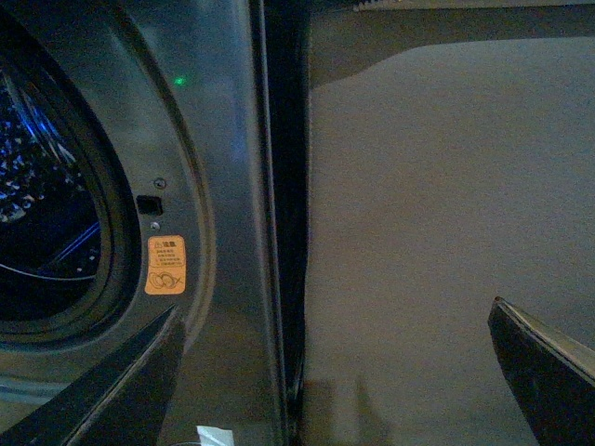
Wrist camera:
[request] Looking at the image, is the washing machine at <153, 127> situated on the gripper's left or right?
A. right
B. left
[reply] B. left
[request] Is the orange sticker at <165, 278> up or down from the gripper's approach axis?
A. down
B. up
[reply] A. down
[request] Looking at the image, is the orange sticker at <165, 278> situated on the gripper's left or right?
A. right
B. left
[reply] B. left
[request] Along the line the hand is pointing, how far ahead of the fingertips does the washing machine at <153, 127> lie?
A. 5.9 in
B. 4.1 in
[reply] A. 5.9 in
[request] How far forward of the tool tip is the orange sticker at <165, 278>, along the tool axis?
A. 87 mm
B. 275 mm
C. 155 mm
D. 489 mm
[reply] C. 155 mm
